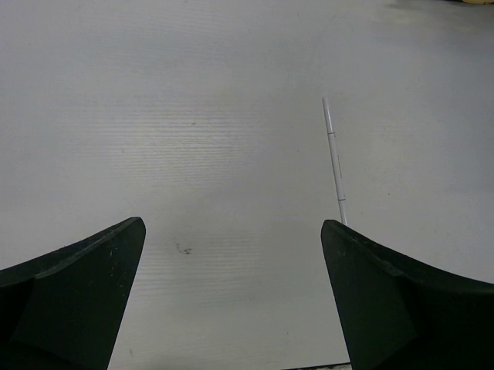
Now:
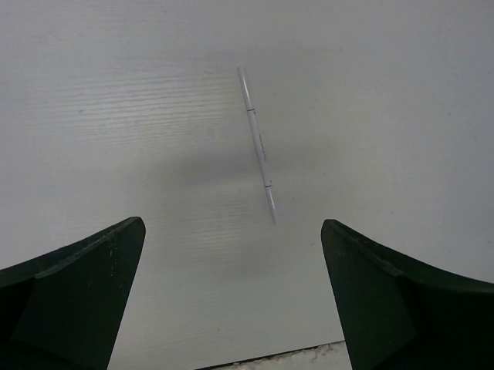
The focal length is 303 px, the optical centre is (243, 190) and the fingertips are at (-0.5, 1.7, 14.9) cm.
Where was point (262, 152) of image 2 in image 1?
[338, 169]
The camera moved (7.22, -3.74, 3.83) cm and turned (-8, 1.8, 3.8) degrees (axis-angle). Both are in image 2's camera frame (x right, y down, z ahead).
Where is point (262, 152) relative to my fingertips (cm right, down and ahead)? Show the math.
Match in image 1: (338, 169)
Lens distortion: small
Corrected for the turn = (338, 169) rotated by (8, -1.8, -3.8) degrees = (326, 120)
Parallax in x = 326 - 262 = 64 px
Pixels from centre = 326 - 243 = 83 px
Depth = (focal length · move right - pixels from centre · move ahead) / parallax = (303 · 7.22 - 83 · 3.83) / 64 = (2187.66 - 317.89) / 64 = 1869.77 / 64 = 29.2 cm
Right of the camera = (x - centre x) · depth / focal length = (262 - 243) · 29.2 / 303 = 1.8 cm
Down from the camera = (y - centre y) · depth / focal length = (152 - 190) · 29.2 / 303 = -3.7 cm
Offset = (right, down, depth) - fingertips = (1.8, -3.7, 29.2) - (-0.5, 1.7, 14.9) = (2.3, -5.4, 14.3) cm
Between the fingers? no
